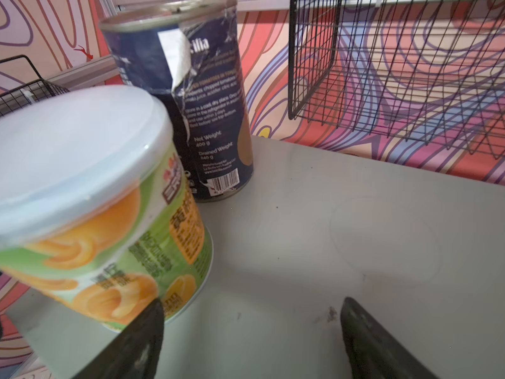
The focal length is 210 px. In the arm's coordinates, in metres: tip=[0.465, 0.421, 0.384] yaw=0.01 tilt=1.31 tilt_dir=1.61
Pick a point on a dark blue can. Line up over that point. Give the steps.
Dark blue can: pixel (171, 42)
Going straight down, the gripper lands at: (249, 323)
Error right in the image ≈ -0.023 m
Error up in the image ≈ 0.076 m
Image right, in the arm's axes = (cos(yaw), sin(yaw)) = (cos(0.01), sin(0.01)) = (1.000, 0.010)
Image up, in the arm's axes = (-sin(yaw), cos(yaw)) = (-0.010, 1.000)
Move = error right × image right + error up × image up = -0.023 × (1.000, 0.010) + 0.076 × (-0.010, 1.000) = (-0.024, 0.076) m
Goal = tip + move = (0.465, 0.421) + (-0.024, 0.076) = (0.441, 0.497) m
Distance to move = √((-0.024)² + 0.076²) = 0.080 m
Lined up before the move (within 0.02 m)? 0.080 ≥ 0.02, so no
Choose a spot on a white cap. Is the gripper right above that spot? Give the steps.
White cap: pixel (49, 162)
Going straight down, the gripper lands at: (249, 323)
Error right in the image ≈ -0.053 m
Error up in the image ≈ 0.018 m
Image right, in the arm's axes = (cos(yaw), sin(yaw)) = (cos(0.01), sin(0.01)) = (1.000, 0.010)
Image up, in the arm's axes = (-sin(yaw), cos(yaw)) = (-0.010, 1.000)
Move = error right × image right + error up × image up = -0.053 × (1.000, 0.010) + 0.018 × (-0.010, 1.000) = (-0.053, 0.017) m
Goal = tip + move = (0.465, 0.421) + (-0.053, 0.017) = (0.412, 0.438) m
Distance to move = √((-0.053)² + 0.017²) = 0.056 m
Lined up (within 0.02 m)? 0.056 ≥ 0.02, so no
